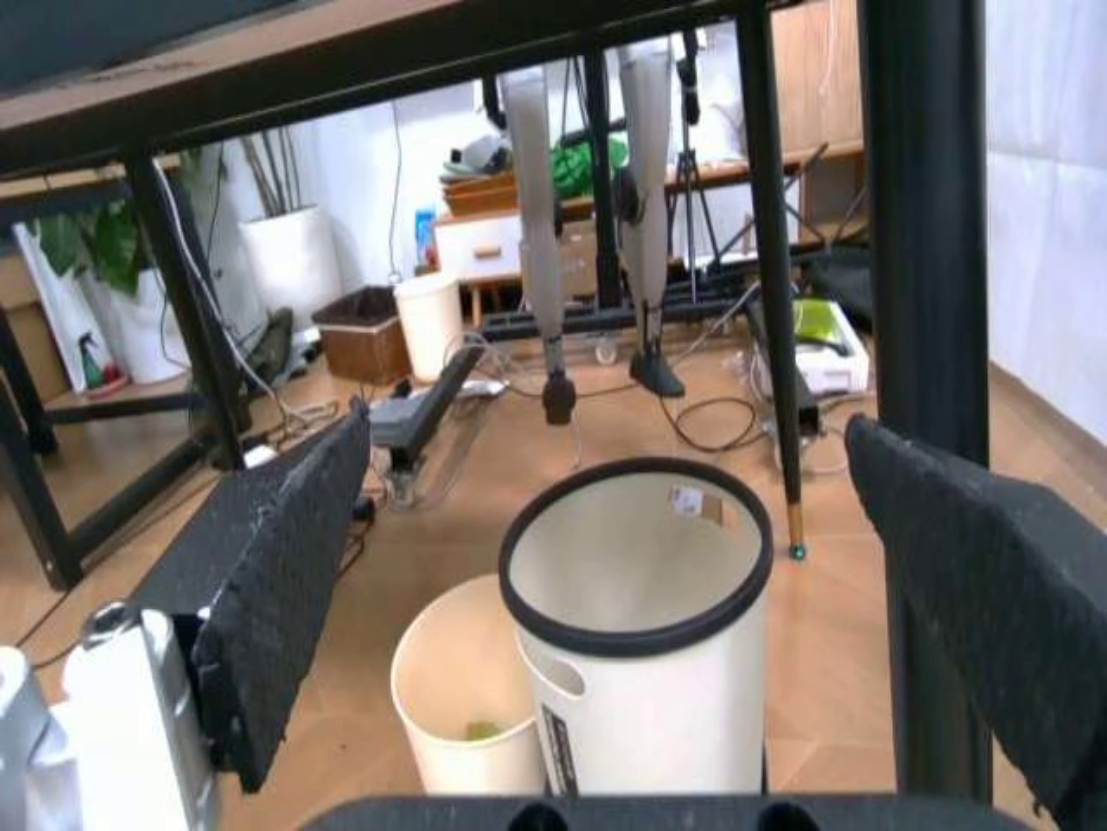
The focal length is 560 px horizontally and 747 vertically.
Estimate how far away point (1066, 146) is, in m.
1.09
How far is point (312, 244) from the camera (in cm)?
251.5
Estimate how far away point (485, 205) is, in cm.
233.5
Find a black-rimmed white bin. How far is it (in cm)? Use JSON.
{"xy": [635, 566], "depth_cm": 58.5}
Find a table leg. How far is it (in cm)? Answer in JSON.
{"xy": [770, 172], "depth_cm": 82.9}
